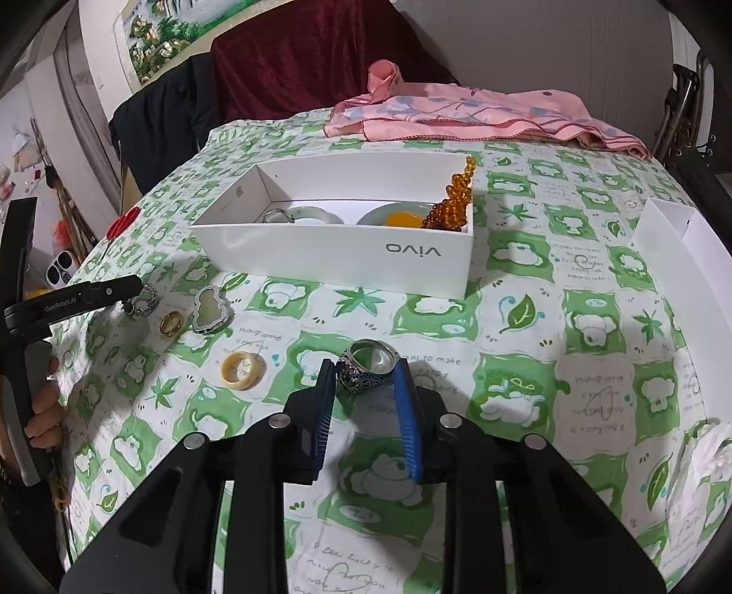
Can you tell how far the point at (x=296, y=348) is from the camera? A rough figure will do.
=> 6 in
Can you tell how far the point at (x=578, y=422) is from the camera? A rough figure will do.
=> 4 in
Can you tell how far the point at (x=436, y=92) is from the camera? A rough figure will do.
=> 18 in
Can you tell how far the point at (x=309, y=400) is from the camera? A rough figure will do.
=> 3 in
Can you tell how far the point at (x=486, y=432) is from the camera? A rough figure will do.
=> 4 in
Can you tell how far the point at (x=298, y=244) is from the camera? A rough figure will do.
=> 6 in
